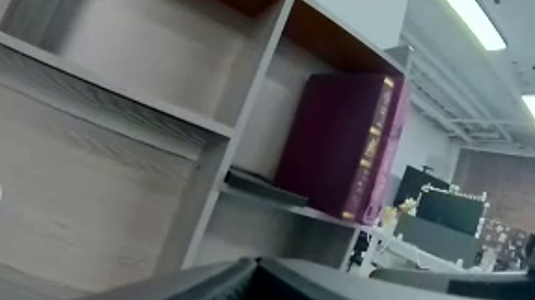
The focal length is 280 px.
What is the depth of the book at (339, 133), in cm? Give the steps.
Actual size ≈ 21.6 cm
Edge pixels: (315, 207), (359, 75)
Apparent size = √((359 - 315)² + (207 - 75)²) = 139 px
Distance from the camera = focal length · actual size / apparent size = 280 · 21.6 / 139 = 43.5 cm
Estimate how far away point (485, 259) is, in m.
1.52
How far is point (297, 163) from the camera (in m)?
0.46
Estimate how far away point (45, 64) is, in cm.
26.6
